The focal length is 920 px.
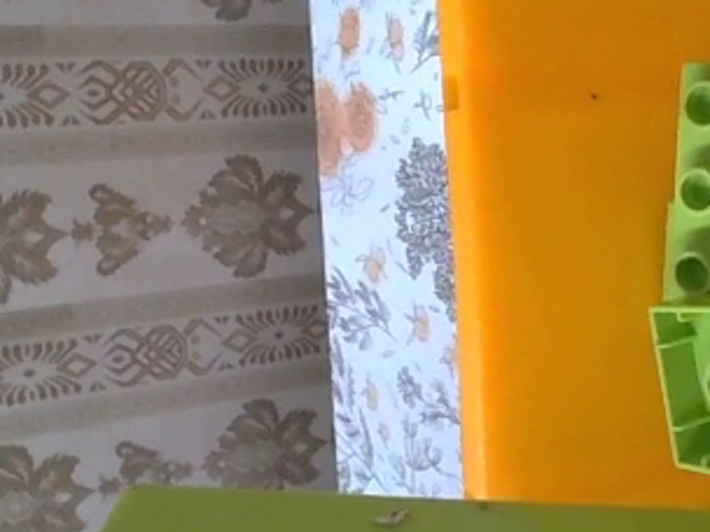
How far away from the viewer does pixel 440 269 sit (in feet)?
1.180

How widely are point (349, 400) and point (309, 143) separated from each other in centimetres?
15.5

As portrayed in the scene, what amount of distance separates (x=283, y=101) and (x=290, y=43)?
0.033m

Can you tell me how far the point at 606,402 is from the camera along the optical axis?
0.197 m

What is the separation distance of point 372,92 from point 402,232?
0.063m

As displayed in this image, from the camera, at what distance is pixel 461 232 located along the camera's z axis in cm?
18.5

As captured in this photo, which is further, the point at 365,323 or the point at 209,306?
the point at 209,306

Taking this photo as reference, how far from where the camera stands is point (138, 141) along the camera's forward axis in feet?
1.608

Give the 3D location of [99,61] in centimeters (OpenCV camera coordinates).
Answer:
(-13.1, -10.5, 47.6)

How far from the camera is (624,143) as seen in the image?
190mm

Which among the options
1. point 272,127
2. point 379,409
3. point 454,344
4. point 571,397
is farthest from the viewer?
point 272,127

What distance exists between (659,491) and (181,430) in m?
0.360

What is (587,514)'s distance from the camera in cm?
8.8

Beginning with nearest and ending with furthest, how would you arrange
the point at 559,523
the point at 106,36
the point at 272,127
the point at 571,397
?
the point at 559,523, the point at 571,397, the point at 106,36, the point at 272,127

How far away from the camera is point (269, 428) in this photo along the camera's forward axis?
543 mm

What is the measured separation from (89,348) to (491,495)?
13.73 inches

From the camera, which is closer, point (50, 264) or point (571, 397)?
point (571, 397)

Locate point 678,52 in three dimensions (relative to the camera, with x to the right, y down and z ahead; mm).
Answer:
(70, -46, 192)

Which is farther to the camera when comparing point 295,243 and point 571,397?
point 295,243

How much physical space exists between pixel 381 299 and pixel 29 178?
0.640ft

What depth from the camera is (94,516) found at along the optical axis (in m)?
0.509

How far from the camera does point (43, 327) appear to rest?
1.587ft

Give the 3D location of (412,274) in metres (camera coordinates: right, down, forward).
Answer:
(0.024, 0.003, 0.382)
